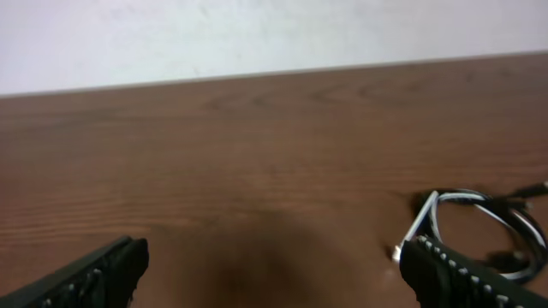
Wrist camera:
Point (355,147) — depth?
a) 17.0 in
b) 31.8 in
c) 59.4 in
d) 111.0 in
a) 17.0 in

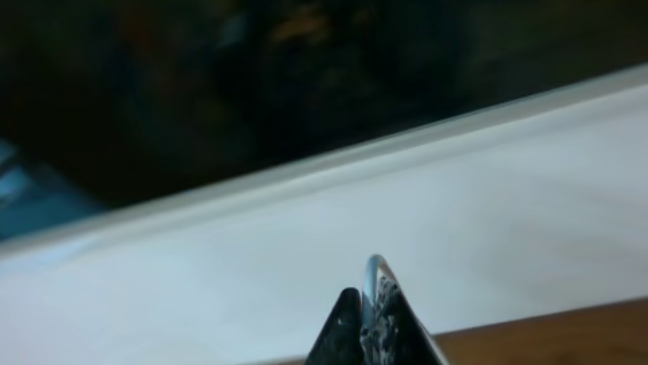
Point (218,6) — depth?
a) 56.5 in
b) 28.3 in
b) 28.3 in

